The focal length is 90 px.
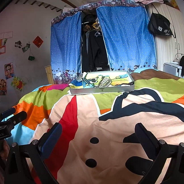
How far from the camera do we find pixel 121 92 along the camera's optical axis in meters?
0.412

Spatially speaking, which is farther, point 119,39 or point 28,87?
point 28,87

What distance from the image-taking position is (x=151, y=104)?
30.3 cm

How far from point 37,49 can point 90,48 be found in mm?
2000

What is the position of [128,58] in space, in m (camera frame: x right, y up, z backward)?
(0.464, 0.451, -1.002)

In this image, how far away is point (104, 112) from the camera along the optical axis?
1.211ft

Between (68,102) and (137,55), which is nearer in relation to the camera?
(68,102)

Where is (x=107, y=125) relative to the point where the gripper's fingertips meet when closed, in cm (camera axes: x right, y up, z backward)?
(4.7, -8.4, -18.9)

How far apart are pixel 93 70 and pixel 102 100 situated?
961mm

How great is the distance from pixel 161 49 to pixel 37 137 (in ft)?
4.845

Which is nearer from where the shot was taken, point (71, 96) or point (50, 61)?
point (71, 96)

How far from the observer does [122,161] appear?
0.156 meters

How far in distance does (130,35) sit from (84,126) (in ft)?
3.777

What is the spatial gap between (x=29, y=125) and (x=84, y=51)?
1141 millimetres

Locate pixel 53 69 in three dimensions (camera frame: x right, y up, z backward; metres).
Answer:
(-0.693, 0.406, -1.406)

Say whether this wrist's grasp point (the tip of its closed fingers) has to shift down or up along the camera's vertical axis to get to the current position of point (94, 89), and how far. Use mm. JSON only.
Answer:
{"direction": "up", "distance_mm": 56}

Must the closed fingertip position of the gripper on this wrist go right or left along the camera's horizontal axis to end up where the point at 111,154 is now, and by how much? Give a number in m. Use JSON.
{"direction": "right", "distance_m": 0.040}

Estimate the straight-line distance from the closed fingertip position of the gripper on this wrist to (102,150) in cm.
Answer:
14.4

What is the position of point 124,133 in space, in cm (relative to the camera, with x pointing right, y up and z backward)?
(11.4, -14.6, -26.5)

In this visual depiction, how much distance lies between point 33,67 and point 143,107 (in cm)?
265.3

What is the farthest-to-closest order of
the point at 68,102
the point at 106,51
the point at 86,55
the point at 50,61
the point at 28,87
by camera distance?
the point at 28,87 → the point at 50,61 → the point at 86,55 → the point at 106,51 → the point at 68,102

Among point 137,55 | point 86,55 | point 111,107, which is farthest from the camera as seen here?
point 86,55

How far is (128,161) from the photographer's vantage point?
14.9 centimetres

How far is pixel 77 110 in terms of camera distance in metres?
0.424

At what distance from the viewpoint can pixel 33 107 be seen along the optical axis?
20.03 inches

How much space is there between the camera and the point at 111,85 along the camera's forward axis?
43.6 centimetres

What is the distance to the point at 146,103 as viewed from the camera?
0.316 m
